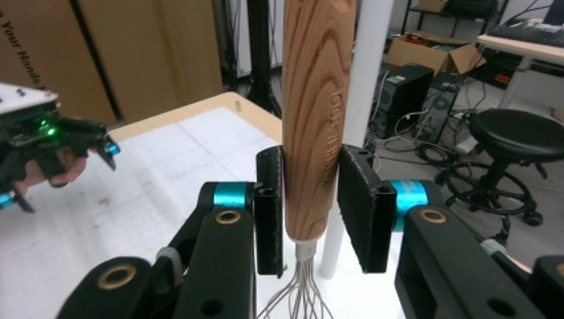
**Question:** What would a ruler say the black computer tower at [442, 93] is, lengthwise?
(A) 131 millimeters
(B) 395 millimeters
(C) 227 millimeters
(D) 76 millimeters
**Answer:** (B) 395 millimeters

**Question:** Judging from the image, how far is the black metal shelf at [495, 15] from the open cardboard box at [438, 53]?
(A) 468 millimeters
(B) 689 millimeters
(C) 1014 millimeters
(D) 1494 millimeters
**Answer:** (B) 689 millimeters

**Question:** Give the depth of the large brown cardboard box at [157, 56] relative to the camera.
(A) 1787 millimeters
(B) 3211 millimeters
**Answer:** (A) 1787 millimeters

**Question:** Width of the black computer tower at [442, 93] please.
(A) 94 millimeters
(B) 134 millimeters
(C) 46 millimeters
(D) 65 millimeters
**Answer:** (B) 134 millimeters

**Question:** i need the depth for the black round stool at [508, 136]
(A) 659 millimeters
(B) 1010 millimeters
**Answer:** (B) 1010 millimeters

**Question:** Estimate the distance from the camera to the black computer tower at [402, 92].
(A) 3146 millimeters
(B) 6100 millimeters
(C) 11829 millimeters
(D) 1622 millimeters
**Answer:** (D) 1622 millimeters

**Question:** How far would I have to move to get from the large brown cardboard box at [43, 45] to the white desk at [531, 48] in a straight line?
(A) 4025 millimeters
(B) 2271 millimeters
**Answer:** (B) 2271 millimeters

